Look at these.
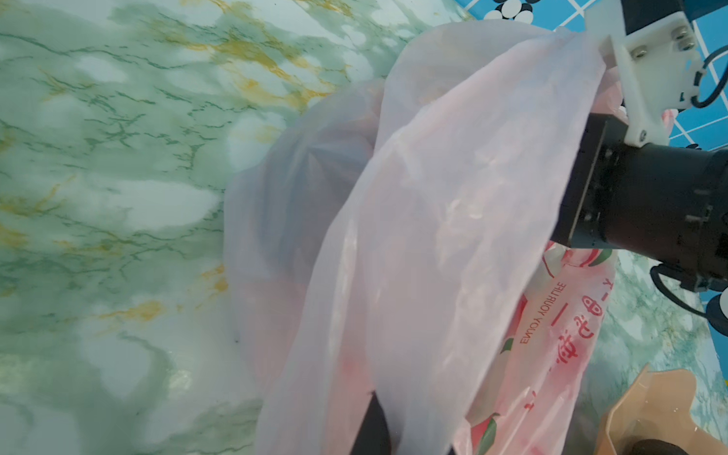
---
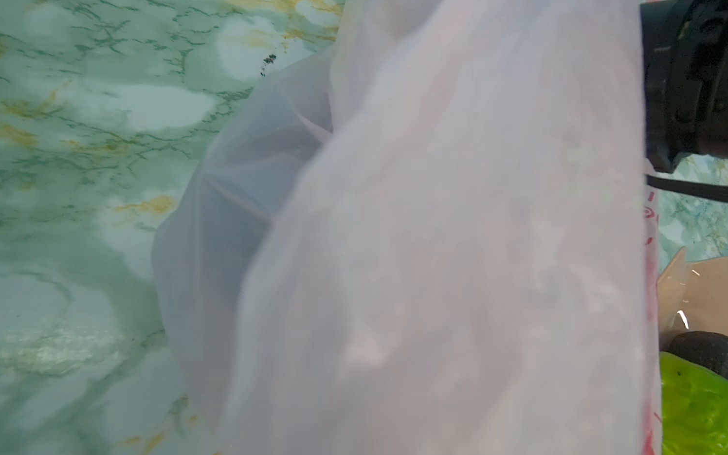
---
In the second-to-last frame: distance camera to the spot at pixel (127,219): 0.158 metres
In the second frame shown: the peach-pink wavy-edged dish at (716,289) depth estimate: 0.262 metres
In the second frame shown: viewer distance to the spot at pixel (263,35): 0.197 metres
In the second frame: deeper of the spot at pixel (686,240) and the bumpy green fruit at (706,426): the spot at pixel (686,240)
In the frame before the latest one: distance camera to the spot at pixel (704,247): 0.130 metres
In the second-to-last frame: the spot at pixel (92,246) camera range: 0.150 metres
